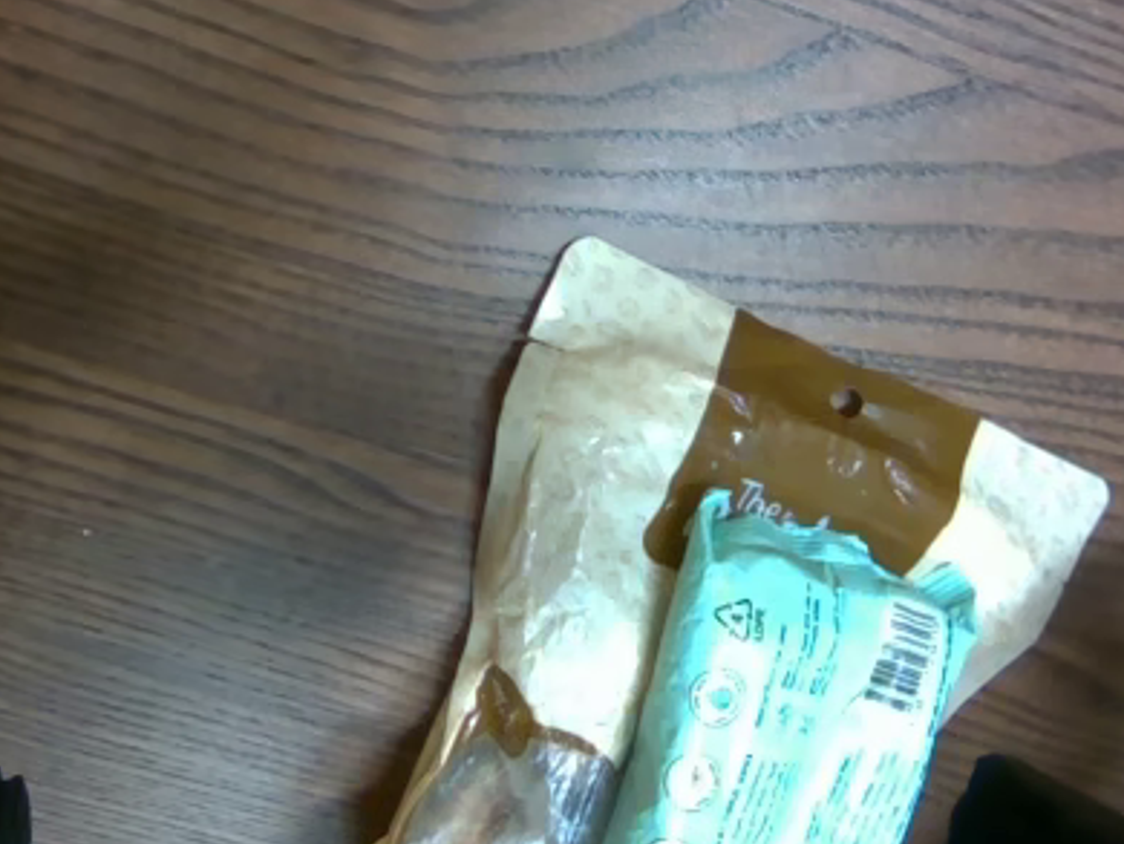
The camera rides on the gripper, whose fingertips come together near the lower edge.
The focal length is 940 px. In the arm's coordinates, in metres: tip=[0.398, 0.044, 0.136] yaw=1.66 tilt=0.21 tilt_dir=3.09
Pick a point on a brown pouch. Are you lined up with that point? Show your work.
Brown pouch: pixel (672, 401)
Spot straight below the gripper: (436, 468)
Offset right in the image ≈ 0.053 m
Offset up in the image ≈ 0.020 m
Image right, in the arm's axes = (cos(yaw), sin(yaw)) = (cos(1.66), sin(1.66)) = (-0.089, 0.996)
Image up, in the arm's axes = (-sin(yaw), cos(yaw)) = (-0.996, -0.089)
Move = offset right * image right + offset up * image up = 0.053 * (-0.089, 0.996) + 0.020 * (-0.996, -0.089) = (-0.025, 0.051) m
Target = tip + move = (0.398, 0.044) + (-0.025, 0.051) = (0.373, 0.095) m
Length of the move = sqrt((-0.025)^2 + 0.051^2) = 0.057 m
Lined up (within 0.02 m)? 0.057 >= 0.02, so no
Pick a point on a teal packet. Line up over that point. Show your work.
Teal packet: pixel (814, 646)
Spot straight below the gripper: (436, 468)
Offset right in the image ≈ 0.081 m
Offset up in the image ≈ -0.027 m
Image right, in the arm's axes = (cos(yaw), sin(yaw)) = (cos(1.66), sin(1.66)) = (-0.089, 0.996)
Image up, in the arm's axes = (-sin(yaw), cos(yaw)) = (-0.996, -0.089)
Move = offset right * image right + offset up * image up = 0.081 * (-0.089, 0.996) + (-0.027) * (-0.996, -0.089) = (0.020, 0.083) m
Target = tip + move = (0.398, 0.044) + (0.020, 0.083) = (0.418, 0.127) m
Length of the move = sqrt(0.020^2 + 0.083^2) = 0.085 m
Lined up to begin with (within 0.02 m)? 0.085 >= 0.02, so no
